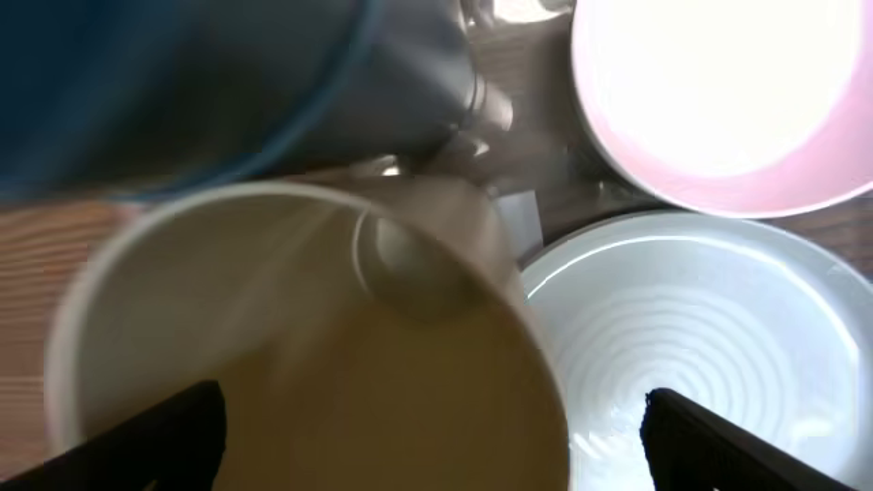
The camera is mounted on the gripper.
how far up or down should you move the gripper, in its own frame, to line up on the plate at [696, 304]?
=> down: 1.7 inches
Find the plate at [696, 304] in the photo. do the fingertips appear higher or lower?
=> lower
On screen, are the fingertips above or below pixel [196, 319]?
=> below
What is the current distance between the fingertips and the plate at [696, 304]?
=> 6.5 inches
